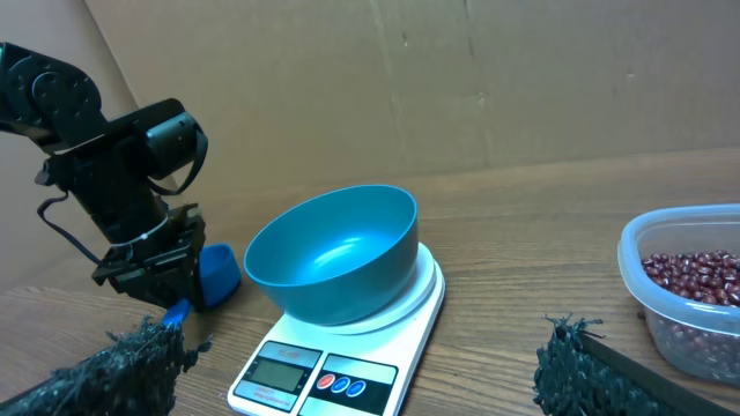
Tell me how the hand must move, in its own frame, to be at the scale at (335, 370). Give it in cm. Positive means left and down and forward. (2.6, 17.9, 15.2)
is the round deep blue plastic bowl at (330, 258) left of the jaws Yes.
would 23 cm of forward travel leave the gripper short of the round deep blue plastic bowl at (330, 258) Yes.
